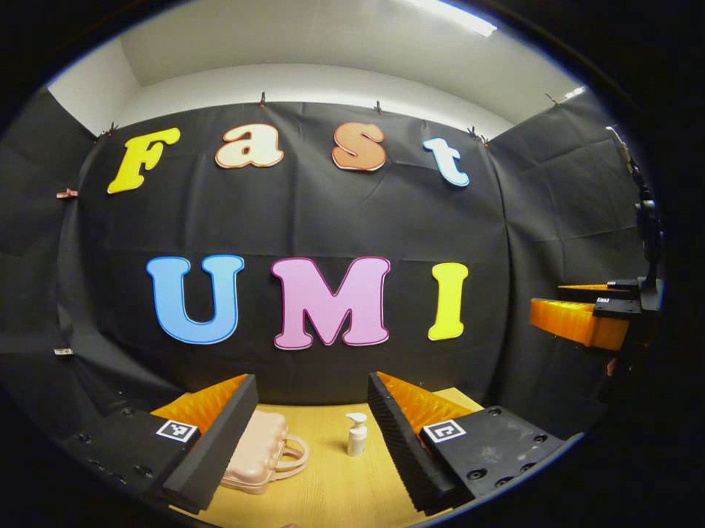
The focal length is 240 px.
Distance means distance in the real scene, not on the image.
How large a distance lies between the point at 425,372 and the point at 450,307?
0.28 metres

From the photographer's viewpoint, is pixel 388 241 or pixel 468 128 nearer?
pixel 388 241

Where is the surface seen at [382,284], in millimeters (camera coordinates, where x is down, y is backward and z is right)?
(70, -735, 95)

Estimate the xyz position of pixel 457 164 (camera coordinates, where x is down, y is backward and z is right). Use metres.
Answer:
(-0.475, -0.860, 0.460)

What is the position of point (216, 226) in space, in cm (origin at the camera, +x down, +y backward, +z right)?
(-13.3, -63.7, -41.3)

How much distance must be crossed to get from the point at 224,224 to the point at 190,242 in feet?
0.43

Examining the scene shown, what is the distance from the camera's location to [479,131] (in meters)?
0.99

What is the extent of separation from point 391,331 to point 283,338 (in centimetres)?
34.2

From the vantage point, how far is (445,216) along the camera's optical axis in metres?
0.81

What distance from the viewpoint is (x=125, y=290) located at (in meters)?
0.54

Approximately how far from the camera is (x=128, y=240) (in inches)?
21.72

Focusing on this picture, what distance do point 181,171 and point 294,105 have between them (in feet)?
1.75

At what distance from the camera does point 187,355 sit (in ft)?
1.98

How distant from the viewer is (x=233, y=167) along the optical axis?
0.66 metres

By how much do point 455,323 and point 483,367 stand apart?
0.34 meters

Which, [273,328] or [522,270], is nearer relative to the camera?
[273,328]

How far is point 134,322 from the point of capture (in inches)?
21.79

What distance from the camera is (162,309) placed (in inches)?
22.65

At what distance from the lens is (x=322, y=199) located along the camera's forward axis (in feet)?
2.36

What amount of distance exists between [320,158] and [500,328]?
1.04 metres

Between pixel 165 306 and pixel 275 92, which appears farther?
pixel 275 92
